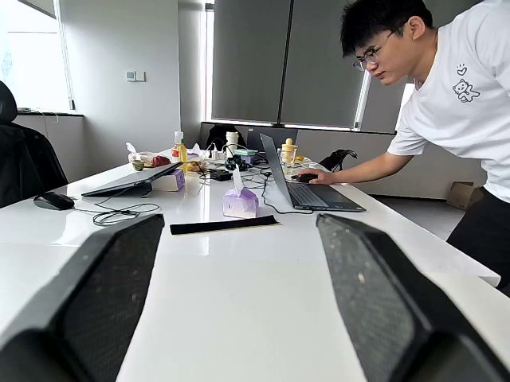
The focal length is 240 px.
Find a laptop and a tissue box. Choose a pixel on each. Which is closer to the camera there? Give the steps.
Laptop: at (304, 195), depth ~ 89.4 cm
Tissue box: at (241, 206), depth ~ 67.1 cm
Compare the depths: 67.1 < 89.4
Closer: tissue box
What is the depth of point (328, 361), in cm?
28.3
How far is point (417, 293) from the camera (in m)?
0.055
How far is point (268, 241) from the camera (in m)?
0.553
